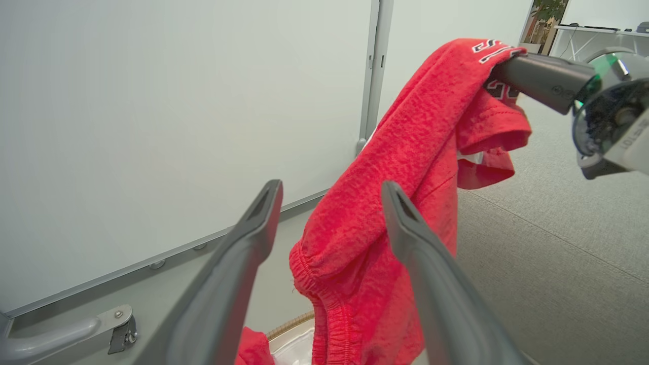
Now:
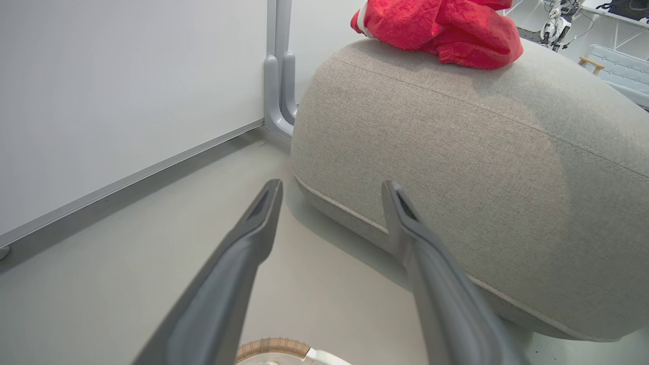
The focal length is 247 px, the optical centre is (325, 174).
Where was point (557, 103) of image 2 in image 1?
[544, 198]
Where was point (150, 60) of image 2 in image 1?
[291, 149]
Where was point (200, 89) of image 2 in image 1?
[314, 163]
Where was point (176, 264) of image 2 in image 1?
[287, 269]
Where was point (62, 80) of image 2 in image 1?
[251, 162]
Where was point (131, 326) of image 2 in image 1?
[260, 298]
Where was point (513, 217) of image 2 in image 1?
[504, 276]
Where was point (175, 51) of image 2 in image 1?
[303, 144]
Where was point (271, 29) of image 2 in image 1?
[363, 122]
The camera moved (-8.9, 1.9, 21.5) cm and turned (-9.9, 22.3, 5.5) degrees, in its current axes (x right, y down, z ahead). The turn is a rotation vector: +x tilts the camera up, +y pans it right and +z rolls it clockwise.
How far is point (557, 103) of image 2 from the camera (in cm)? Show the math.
In image 1: (544, 198)
Lens distortion: too large to triangulate
Depth ≈ 27.4 cm
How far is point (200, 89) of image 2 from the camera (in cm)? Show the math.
In image 1: (314, 163)
Lens distortion: small
Corrected for the turn = (314, 163) rotated by (9.9, -22.3, -5.5) degrees = (205, 122)
Shift in y = 122 - 89 = 33 px
Pixels from centre = 122 - 174 = -52 px
Depth = (focal length · move down - pixels from centre · move ahead) / shift = (247 · 1.9 - (-52) · 21.5) / 33 = (469.3 - (-1118)) / 33 = 1587.3 / 33 = 48.1 cm
